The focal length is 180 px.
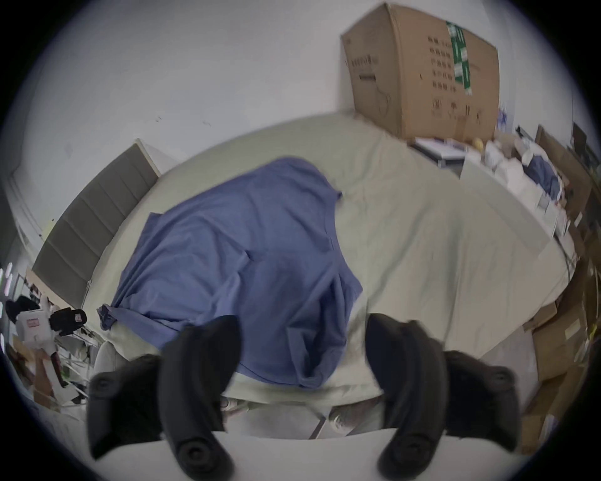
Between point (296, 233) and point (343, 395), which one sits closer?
point (343, 395)

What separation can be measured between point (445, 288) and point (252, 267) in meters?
0.29

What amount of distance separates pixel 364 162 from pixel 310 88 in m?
0.78

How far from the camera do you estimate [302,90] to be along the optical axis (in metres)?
0.79

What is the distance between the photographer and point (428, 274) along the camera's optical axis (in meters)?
0.21

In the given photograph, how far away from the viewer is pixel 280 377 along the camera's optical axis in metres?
0.16

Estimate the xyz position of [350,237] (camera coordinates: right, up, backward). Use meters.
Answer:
(0.081, 0.005, -0.281)

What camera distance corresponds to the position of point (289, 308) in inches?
8.42

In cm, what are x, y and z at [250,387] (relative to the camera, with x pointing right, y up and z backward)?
(-6.4, -18.8, -17.1)

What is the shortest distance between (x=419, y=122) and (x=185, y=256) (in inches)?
30.81

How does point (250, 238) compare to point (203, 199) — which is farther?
point (203, 199)

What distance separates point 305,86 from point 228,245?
1019 mm

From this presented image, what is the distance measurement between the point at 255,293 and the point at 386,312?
17.8cm

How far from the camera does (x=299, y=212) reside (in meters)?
0.32

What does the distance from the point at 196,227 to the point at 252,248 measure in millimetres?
184

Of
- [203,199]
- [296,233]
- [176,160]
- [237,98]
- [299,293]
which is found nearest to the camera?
[299,293]

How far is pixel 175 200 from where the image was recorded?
1.867ft

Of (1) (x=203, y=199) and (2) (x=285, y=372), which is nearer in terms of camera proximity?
(2) (x=285, y=372)

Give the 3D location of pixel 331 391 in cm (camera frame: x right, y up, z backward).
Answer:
(3.5, -17.2, -15.3)

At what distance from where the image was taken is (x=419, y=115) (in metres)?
0.41

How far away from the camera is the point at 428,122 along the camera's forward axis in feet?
1.36

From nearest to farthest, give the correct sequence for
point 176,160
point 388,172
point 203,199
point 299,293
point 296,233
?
1. point 299,293
2. point 296,233
3. point 388,172
4. point 203,199
5. point 176,160

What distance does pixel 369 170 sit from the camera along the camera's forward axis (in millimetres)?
388
